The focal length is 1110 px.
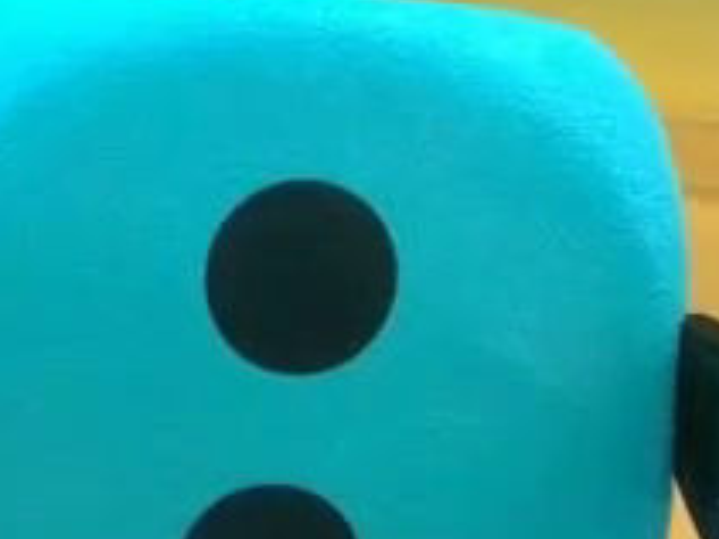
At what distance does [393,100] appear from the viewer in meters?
0.10

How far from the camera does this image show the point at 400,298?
0.10 m

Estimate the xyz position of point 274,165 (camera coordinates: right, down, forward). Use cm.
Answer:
(-0.8, -0.9, 9.7)

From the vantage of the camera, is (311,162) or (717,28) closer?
(311,162)

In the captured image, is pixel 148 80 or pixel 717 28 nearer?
pixel 148 80

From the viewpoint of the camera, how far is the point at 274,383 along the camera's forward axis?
9.9 cm

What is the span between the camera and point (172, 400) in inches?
3.84

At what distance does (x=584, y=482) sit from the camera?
0.11 m

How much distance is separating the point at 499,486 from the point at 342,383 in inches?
0.67

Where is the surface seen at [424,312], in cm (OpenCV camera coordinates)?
(0.5, 0.4, 10.2)

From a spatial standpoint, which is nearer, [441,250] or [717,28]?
[441,250]

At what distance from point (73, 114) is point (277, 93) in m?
0.02

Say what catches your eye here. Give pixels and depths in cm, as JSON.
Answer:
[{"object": "teal die", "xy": [253, 407], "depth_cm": 9.9}]

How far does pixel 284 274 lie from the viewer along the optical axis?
0.323 ft

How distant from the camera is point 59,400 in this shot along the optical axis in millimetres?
95

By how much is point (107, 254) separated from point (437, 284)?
2.9 centimetres

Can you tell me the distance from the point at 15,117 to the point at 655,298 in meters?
0.06

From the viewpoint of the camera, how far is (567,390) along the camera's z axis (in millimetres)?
105
